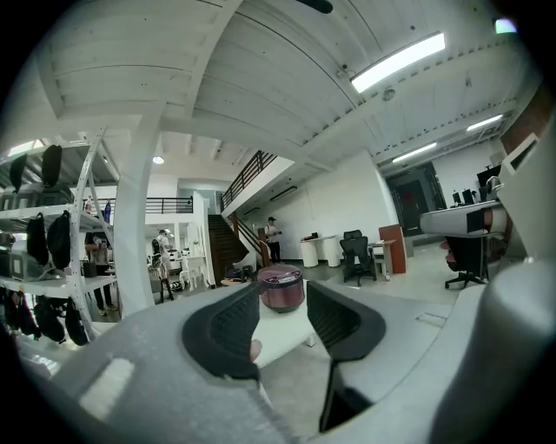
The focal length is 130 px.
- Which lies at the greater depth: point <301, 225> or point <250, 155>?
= point <250, 155>
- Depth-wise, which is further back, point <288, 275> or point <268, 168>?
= point <268, 168>
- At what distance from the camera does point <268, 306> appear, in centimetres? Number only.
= 62
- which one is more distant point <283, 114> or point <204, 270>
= point <204, 270>
